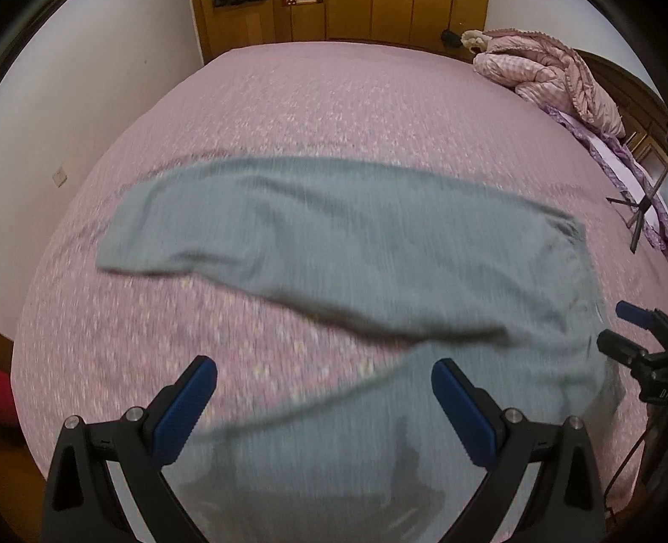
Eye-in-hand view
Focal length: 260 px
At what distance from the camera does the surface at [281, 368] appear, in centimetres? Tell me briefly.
Maybe 17.5 centimetres.
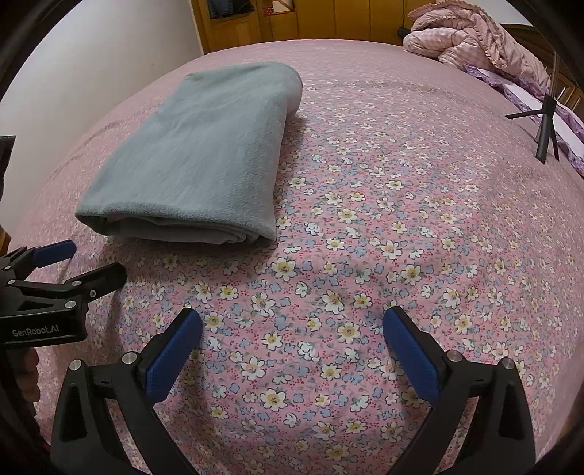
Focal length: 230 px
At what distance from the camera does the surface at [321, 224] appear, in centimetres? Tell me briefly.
Maybe 12.6 centimetres.
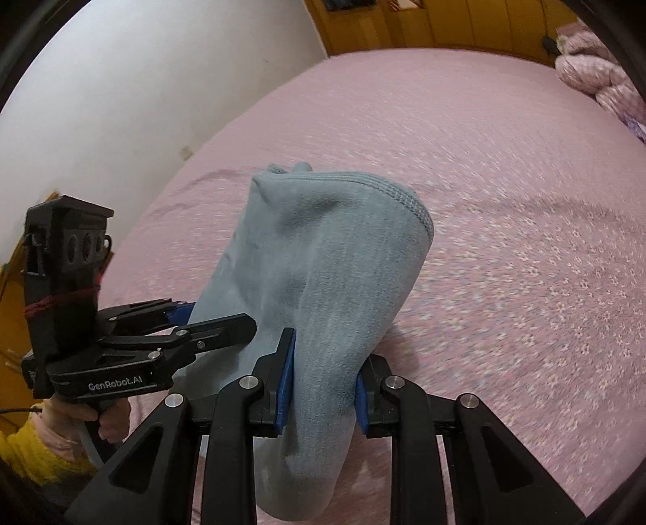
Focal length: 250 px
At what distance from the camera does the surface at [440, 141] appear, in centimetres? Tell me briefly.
Maybe 32.5 centimetres.
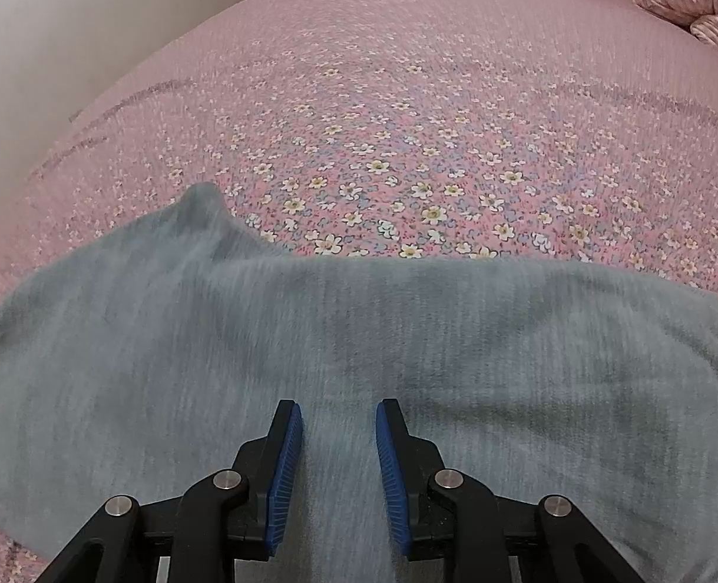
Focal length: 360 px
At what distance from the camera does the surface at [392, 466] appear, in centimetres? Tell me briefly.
Maybe 8.7 centimetres.
